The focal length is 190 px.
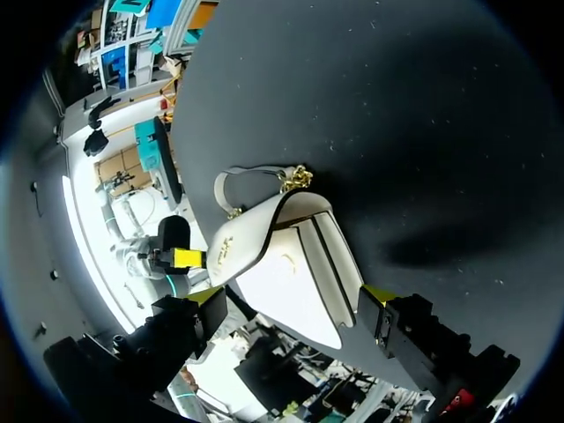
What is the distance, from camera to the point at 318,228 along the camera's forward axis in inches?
5.46

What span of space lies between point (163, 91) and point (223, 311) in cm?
373.3

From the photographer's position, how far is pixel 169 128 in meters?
1.058

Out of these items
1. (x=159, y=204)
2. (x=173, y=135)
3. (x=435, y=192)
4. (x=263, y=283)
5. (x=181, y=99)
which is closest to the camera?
(x=435, y=192)

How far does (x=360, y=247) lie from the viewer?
15.1 centimetres

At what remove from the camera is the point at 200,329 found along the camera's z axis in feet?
0.229

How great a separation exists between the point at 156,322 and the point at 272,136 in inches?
7.03

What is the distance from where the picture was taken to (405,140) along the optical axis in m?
0.090

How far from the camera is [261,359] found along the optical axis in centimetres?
111.5

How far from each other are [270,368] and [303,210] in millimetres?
1384

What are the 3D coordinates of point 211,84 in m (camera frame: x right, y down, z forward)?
(-0.126, -0.212, 0.217)

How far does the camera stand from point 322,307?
5.17 inches

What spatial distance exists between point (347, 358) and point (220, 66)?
20.23 inches

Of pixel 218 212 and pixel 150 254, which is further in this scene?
pixel 218 212

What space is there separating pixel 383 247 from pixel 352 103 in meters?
0.109

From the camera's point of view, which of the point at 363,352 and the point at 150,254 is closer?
the point at 363,352

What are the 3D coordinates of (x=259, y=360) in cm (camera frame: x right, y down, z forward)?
(-24.8, 108.1, 110.6)

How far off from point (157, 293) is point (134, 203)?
7.176 ft

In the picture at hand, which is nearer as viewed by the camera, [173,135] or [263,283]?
[263,283]

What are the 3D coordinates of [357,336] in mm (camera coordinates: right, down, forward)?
(89, 160, 208)

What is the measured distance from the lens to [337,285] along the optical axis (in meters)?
0.139

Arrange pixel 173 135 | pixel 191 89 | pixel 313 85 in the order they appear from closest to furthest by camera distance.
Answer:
pixel 313 85 → pixel 191 89 → pixel 173 135

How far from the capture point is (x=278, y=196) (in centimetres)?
13.6
